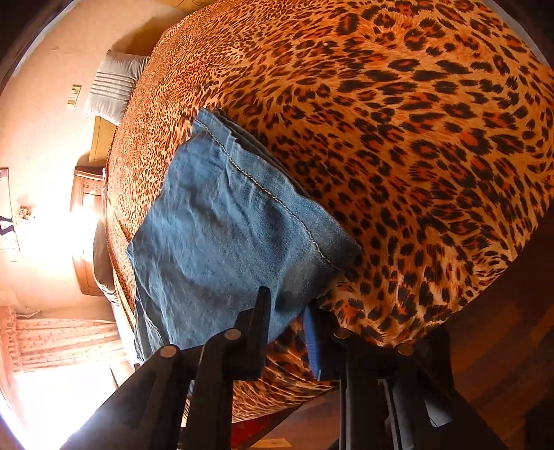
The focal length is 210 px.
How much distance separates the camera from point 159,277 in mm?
239

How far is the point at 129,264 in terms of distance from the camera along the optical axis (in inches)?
18.47

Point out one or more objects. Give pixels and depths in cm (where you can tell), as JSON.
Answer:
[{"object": "bed cover", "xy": [415, 138], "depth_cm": 8.9}, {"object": "striped pillow", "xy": [110, 86]}, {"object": "wooden nightstand", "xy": [86, 193]}, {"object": "jeans", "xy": [225, 235], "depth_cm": 16.0}]

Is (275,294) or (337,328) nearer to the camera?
(337,328)

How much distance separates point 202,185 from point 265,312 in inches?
5.47

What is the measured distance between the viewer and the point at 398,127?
0.095 m

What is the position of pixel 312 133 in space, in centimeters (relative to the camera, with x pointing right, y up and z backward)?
(2.0, 6.9, -12.8)

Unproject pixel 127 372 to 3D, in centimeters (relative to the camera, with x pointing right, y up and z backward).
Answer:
(-189.2, -165.9, -168.1)

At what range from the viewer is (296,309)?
122 mm

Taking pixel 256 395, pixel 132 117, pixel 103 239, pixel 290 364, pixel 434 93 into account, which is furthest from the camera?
pixel 103 239

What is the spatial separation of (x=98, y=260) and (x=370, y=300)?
3.727 ft

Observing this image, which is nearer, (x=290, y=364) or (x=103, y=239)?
(x=290, y=364)

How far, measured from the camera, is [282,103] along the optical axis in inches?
5.53

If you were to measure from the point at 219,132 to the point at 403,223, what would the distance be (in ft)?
0.519

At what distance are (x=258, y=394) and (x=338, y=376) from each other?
16.6 cm

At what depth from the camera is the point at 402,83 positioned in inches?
3.52

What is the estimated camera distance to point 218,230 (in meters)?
0.165

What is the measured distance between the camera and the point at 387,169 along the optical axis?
0.334ft
